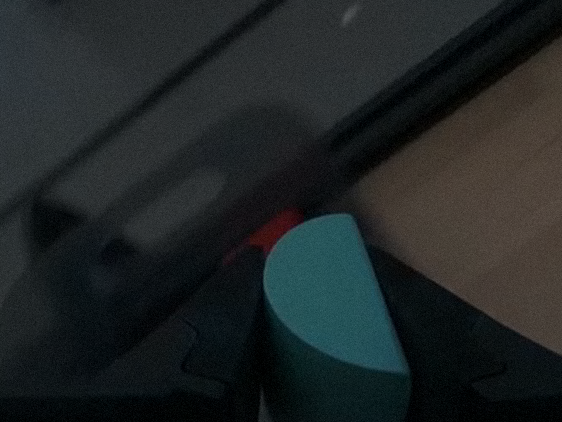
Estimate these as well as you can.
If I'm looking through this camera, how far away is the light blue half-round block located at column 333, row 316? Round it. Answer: About 8 centimeters
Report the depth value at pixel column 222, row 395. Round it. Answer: About 6 centimeters
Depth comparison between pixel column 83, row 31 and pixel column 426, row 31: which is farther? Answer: Pixel column 83, row 31
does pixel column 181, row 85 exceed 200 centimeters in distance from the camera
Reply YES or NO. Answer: NO
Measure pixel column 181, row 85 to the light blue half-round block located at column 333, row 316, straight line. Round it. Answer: About 157 centimeters
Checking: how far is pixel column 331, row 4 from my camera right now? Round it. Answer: About 145 centimeters
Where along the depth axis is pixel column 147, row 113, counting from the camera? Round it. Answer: About 160 centimeters
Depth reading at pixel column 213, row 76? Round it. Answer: About 154 centimeters
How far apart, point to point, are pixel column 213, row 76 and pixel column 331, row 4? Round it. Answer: About 38 centimeters
